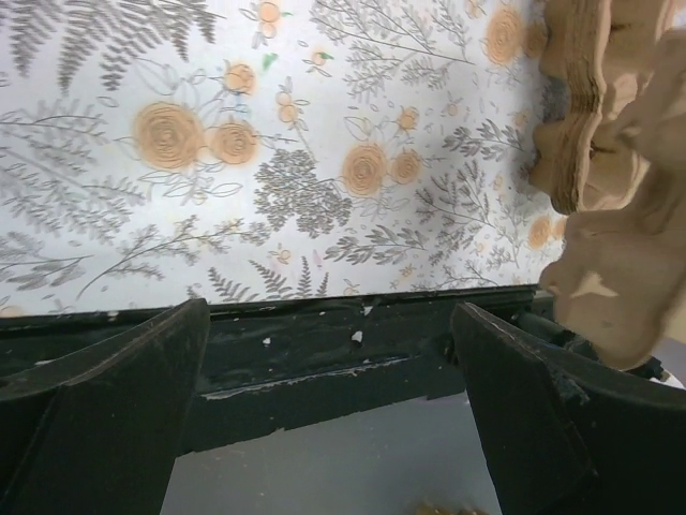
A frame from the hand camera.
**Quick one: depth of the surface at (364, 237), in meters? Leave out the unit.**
0.354

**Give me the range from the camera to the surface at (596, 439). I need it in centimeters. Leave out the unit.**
7.0

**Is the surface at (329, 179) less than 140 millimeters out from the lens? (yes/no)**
No

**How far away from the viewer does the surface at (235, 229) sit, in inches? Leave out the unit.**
11.6

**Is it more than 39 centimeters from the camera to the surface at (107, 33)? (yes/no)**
No

